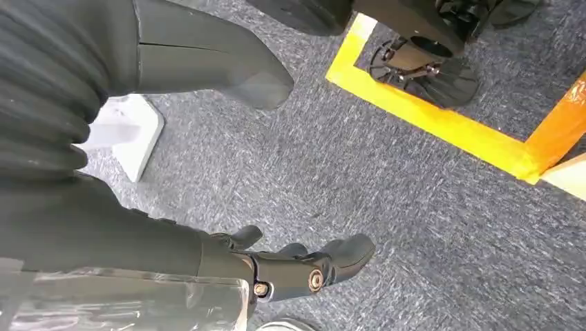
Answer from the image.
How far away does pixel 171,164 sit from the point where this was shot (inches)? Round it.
45 inches

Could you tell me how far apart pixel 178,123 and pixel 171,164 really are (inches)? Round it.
6 inches

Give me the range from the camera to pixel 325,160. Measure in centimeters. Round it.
78 centimeters

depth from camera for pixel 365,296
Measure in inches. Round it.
28 inches

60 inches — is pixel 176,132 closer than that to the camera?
yes

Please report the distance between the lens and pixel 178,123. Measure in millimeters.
1140 millimeters

